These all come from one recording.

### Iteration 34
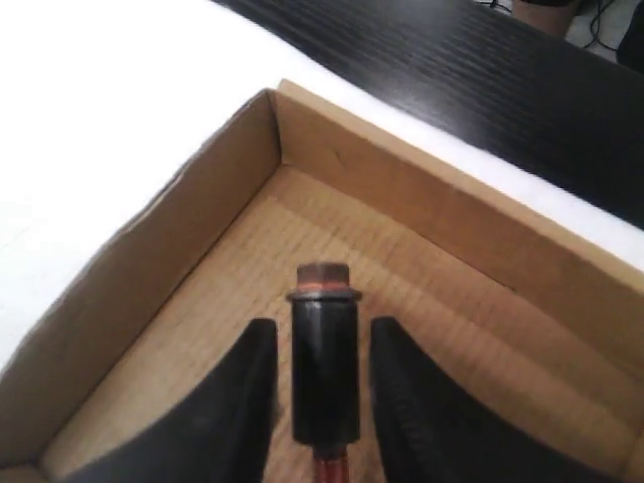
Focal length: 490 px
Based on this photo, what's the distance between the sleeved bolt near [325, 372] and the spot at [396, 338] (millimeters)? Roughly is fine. It's about 17 millimeters.

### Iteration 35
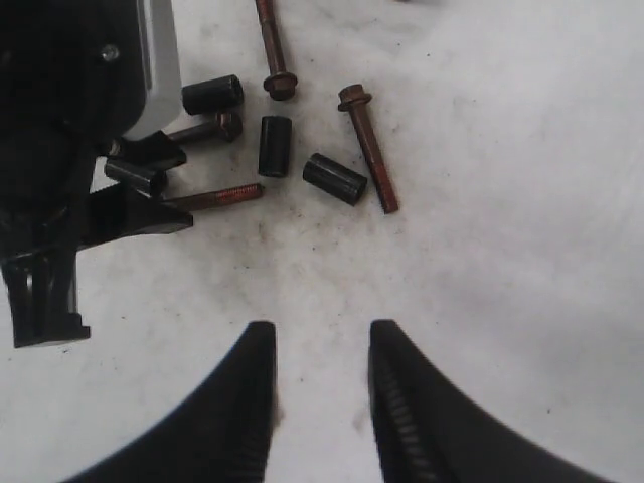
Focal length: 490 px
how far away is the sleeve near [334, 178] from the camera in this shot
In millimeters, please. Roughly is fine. The depth is 276 millimeters.

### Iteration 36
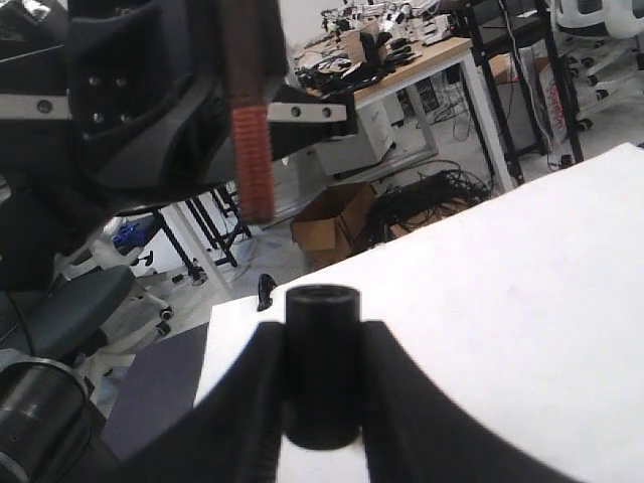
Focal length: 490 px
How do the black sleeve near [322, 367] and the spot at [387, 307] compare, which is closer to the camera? The black sleeve near [322, 367] is closer to the camera.
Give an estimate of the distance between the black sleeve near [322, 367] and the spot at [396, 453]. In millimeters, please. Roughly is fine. Somewhere around 31 millimeters.
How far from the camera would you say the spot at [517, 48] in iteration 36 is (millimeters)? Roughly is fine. Around 2005 millimeters.
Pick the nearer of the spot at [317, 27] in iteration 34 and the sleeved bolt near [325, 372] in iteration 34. The nearer one is the sleeved bolt near [325, 372] in iteration 34.
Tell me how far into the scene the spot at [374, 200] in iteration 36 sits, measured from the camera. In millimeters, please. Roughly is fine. About 2190 millimeters from the camera.
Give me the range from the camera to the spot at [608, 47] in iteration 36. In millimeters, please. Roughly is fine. Estimated at 2796 millimeters.
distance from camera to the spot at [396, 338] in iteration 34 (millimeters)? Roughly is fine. Roughly 104 millimeters from the viewpoint.
